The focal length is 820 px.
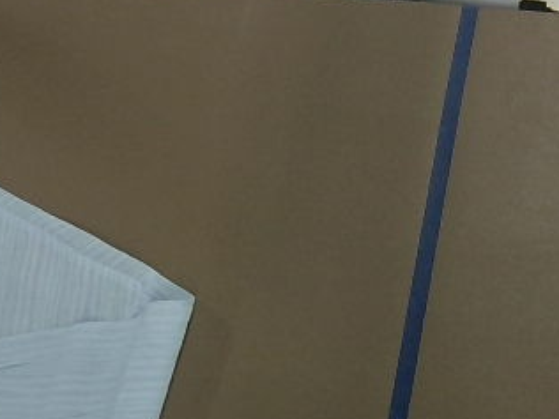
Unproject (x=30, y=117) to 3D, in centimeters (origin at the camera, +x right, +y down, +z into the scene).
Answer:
(-15.3, -5.6, 52.8)

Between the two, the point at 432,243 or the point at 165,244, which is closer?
the point at 432,243

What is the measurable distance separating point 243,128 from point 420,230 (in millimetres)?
125

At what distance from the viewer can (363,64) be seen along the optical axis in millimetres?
499

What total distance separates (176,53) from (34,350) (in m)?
0.200

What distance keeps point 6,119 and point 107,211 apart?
3.77 inches

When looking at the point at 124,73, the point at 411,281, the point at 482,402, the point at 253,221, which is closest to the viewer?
the point at 482,402

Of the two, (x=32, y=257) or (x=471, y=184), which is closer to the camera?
(x=471, y=184)

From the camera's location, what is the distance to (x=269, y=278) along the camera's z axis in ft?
1.500

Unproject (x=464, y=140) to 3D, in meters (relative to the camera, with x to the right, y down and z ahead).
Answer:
(0.106, -0.040, 0.468)

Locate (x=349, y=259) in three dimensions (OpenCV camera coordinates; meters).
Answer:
(0.039, 0.027, 0.453)

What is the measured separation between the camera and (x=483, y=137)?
466 mm

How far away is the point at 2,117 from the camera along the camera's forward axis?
53.1cm

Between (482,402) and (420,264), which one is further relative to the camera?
(420,264)

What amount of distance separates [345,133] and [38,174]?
188 mm

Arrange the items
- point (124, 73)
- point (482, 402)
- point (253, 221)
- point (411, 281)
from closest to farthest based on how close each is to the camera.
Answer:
point (482, 402), point (411, 281), point (253, 221), point (124, 73)

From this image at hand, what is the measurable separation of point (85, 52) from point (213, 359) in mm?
220

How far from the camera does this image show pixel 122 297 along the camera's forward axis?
0.466 m

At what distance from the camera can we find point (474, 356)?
41.9 centimetres

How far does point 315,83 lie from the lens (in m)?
0.500

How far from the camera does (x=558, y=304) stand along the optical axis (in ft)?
1.381

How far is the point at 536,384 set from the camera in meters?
0.407

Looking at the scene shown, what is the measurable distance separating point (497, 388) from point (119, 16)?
0.331 m
